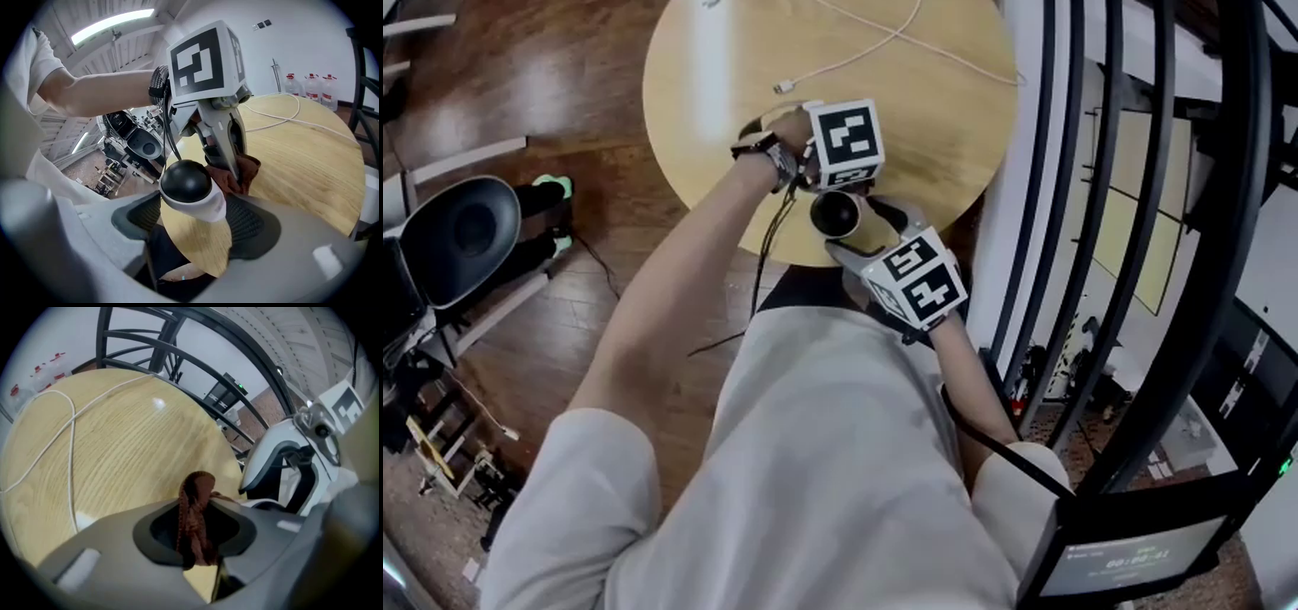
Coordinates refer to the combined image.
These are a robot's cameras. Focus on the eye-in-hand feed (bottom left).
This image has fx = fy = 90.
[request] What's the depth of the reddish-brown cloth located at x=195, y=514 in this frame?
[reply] 3.0 in
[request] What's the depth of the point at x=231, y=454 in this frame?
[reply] 7.9 in
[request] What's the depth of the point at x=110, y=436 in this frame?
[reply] 3.6 in
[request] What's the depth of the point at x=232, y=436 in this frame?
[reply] 129.1 in
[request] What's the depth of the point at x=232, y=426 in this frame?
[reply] 22.1 in
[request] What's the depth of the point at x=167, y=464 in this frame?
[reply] 4.7 in
